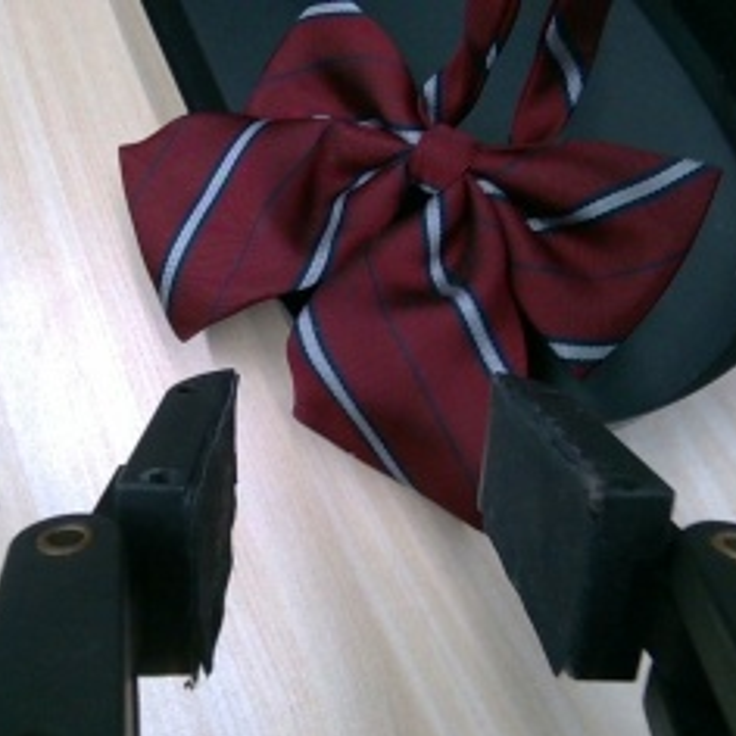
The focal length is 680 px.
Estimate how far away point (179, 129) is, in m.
0.194
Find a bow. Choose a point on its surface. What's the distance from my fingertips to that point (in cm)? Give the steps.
Where the fingertips would meet: at (348, 413), depth ≈ 11.2 cm
Bow: at (460, 251), depth ≈ 17.5 cm
Forward = object depth - fingertip depth = 17.5 - 11.2 = 6.3 cm
Right of the fingertips ≈ 3.4 cm
Down from the fingertips ≈ -3.8 cm
Total distance = √(forward² + right² + down²) = √(6.3² + 3.4² + (-3.8)²) = 8.1 cm
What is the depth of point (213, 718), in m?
0.185
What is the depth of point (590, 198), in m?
0.166
